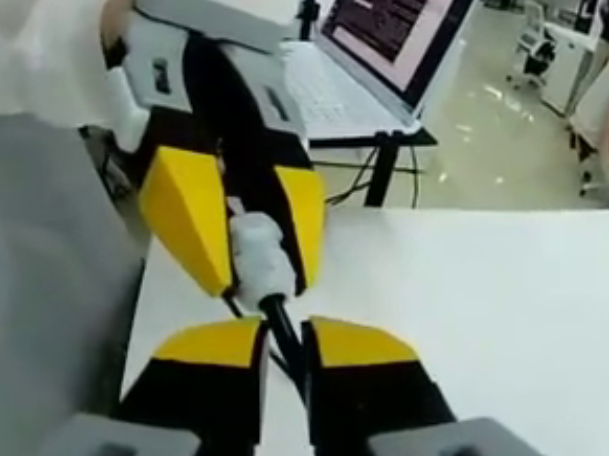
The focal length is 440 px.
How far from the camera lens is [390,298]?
1.674ft

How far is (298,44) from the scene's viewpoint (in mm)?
740

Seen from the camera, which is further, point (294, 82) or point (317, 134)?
point (294, 82)

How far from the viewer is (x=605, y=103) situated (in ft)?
6.737

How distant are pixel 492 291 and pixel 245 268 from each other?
49.2 centimetres

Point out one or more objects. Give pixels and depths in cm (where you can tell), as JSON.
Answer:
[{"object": "cable", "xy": [287, 342]}, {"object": "gland", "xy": [256, 249], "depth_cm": 13.5}]

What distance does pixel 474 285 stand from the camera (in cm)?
54.7

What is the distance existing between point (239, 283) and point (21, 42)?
0.727ft

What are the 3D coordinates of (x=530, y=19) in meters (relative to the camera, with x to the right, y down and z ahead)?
(2.390, -2.018, 3.753)

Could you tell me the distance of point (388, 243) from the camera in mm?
591

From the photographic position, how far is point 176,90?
0.514 ft

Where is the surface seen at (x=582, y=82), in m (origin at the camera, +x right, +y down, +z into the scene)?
(2.407, -1.096, 3.079)

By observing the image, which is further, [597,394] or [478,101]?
[478,101]

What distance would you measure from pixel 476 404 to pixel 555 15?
5562mm

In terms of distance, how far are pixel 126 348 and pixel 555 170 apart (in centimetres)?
300.3

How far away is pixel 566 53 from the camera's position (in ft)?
10.873

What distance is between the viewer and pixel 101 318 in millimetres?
388

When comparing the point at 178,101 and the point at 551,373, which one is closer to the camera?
the point at 178,101
